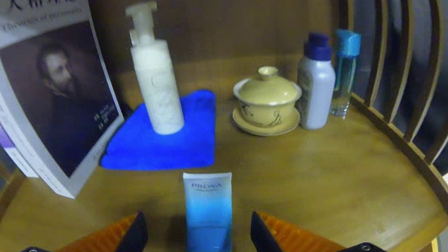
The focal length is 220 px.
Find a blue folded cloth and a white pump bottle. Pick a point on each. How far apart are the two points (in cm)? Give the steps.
Blue folded cloth: at (164, 140), depth ≈ 24.8 cm
White pump bottle: at (156, 77), depth ≈ 22.4 cm
Gap across the image ≈ 7.9 cm
Depth gap = 24.8 - 22.4 = 2.4 cm
Straight-line distance = √(gap across the image² + depth gap²) = √(7.9² + 2.4²) = 8.3 cm
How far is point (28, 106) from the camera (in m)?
0.151
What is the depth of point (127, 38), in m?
0.288
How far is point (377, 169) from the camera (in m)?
0.177
